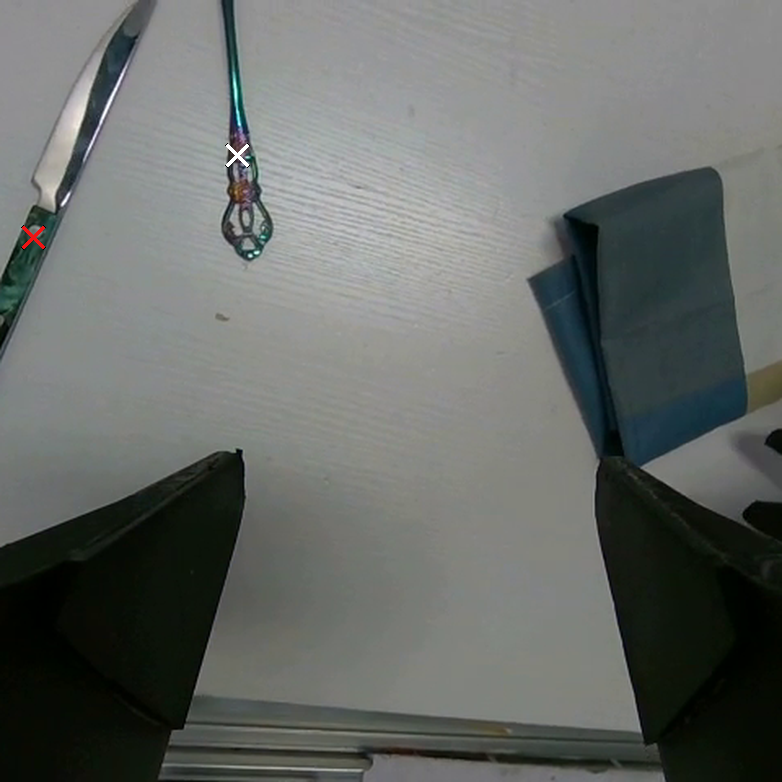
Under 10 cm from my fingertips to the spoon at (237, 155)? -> Nope.
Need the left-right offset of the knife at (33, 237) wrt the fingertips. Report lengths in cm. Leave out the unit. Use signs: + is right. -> -19.2
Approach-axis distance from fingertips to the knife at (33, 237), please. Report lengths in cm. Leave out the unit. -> 17.1
